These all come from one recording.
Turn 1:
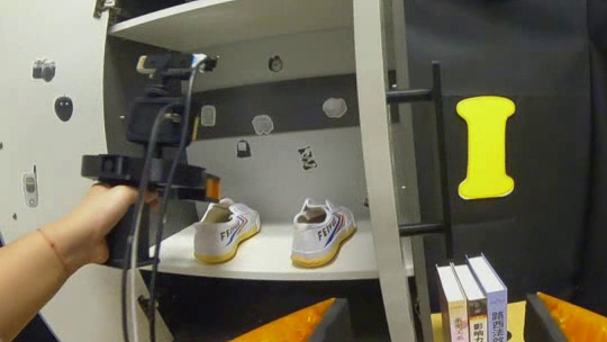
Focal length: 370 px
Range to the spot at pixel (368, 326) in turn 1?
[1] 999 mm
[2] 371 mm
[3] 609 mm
3
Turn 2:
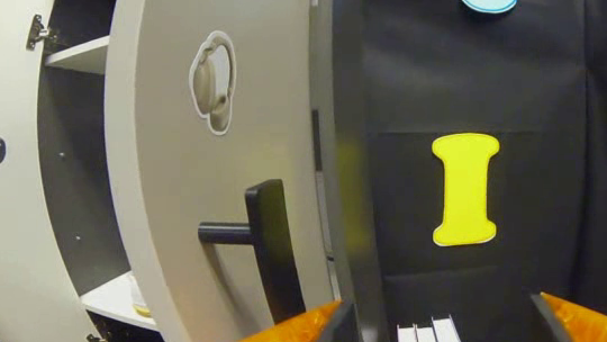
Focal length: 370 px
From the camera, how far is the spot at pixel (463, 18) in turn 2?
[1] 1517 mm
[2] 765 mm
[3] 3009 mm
2
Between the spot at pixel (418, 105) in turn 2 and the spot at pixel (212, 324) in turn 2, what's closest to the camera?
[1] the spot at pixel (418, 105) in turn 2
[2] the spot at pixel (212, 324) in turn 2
2
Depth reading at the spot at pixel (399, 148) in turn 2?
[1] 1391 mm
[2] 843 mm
2
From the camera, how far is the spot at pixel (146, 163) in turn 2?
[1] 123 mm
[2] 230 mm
1
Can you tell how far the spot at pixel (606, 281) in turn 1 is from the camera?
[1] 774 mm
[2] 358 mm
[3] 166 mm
1
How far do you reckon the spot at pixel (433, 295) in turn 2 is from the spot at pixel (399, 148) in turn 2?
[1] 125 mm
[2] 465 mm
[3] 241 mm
2
